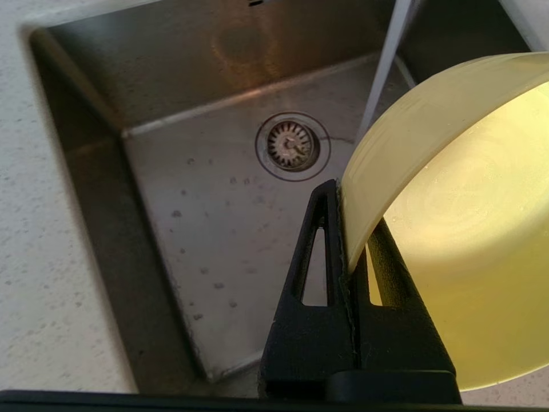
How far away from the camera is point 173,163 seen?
549 mm

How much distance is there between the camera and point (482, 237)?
15.9 cm

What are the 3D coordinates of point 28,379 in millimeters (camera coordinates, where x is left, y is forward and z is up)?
(178, 282, -127)

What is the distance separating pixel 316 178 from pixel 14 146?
364 mm

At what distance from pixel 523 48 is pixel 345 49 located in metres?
0.254

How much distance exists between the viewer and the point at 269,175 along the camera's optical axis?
55.5cm

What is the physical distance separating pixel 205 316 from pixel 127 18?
14.08 inches

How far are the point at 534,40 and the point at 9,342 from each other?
1.856 ft

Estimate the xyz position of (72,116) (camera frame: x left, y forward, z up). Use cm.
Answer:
(20.3, 39.3, 9.0)

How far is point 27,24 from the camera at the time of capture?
14.30 inches

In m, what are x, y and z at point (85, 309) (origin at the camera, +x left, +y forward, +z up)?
(0.145, 0.297, -0.080)

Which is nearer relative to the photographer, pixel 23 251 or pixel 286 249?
pixel 23 251

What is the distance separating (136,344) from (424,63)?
534mm

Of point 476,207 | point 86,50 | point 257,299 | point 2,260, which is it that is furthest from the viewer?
point 257,299

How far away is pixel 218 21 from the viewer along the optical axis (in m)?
0.439

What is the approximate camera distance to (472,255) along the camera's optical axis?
0.525ft

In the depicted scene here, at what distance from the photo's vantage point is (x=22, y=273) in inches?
11.89

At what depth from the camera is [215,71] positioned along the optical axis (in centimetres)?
51.0

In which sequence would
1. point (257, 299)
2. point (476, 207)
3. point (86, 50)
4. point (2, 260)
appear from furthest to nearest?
point (257, 299), point (86, 50), point (2, 260), point (476, 207)

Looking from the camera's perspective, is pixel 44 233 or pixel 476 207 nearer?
pixel 476 207

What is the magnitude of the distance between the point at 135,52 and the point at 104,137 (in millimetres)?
114

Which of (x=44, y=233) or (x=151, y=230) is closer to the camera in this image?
(x=44, y=233)

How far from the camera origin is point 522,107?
0.135m
